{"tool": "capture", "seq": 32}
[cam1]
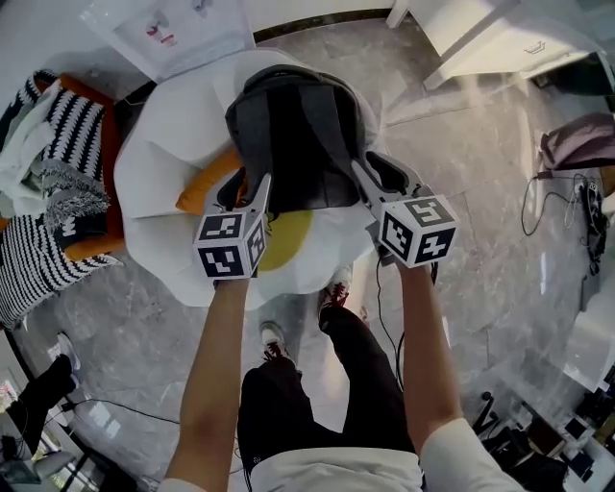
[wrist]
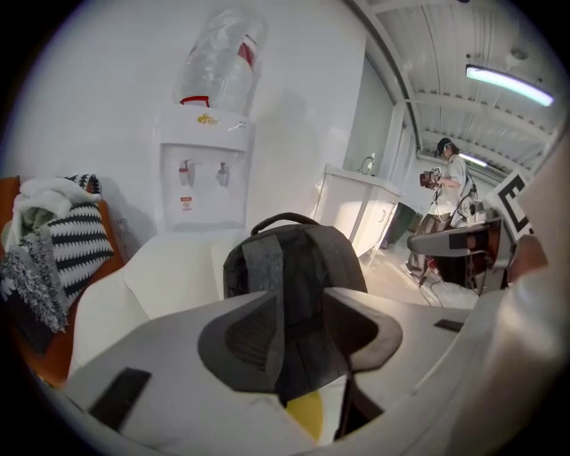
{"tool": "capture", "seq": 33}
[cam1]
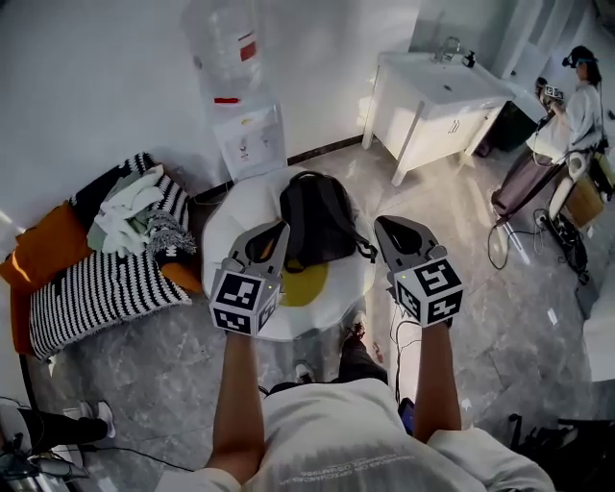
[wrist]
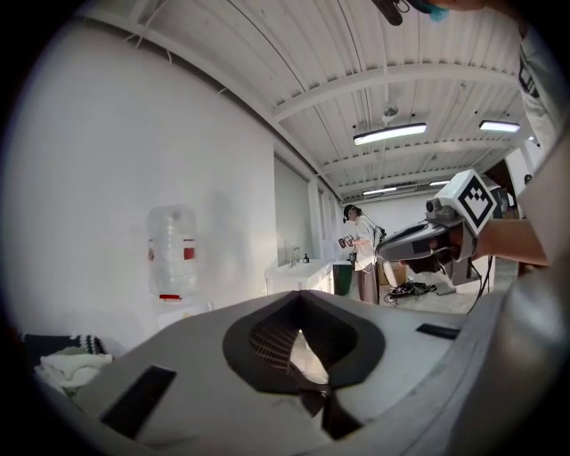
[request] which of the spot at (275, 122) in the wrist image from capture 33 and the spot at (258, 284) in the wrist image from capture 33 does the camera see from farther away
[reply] The spot at (275, 122) in the wrist image from capture 33
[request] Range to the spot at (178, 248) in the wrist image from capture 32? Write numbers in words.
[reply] Twenty-seven centimetres
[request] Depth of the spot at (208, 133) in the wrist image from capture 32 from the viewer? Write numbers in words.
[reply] Twenty-eight centimetres
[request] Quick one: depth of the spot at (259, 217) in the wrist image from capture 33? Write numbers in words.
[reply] One hundred forty-one centimetres
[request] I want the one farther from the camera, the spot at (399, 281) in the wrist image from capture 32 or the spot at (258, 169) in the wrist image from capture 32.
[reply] The spot at (399, 281) in the wrist image from capture 32
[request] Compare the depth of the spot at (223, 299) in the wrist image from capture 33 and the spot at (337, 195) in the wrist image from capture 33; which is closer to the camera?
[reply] The spot at (223, 299) in the wrist image from capture 33
